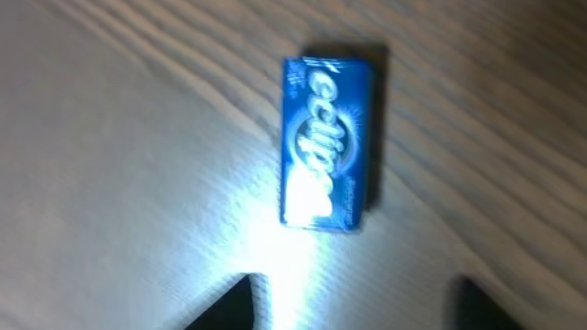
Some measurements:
[request] Can you tell whether the blue Eclipse mint box is broader than 0.02 metres?
[reply] Yes
[request] I'd like the real length of the blue Eclipse mint box, please. Give it in meters. Roughly is fine. Answer in a sentence.
[reply] The longest visible dimension of the blue Eclipse mint box is 0.08 metres.
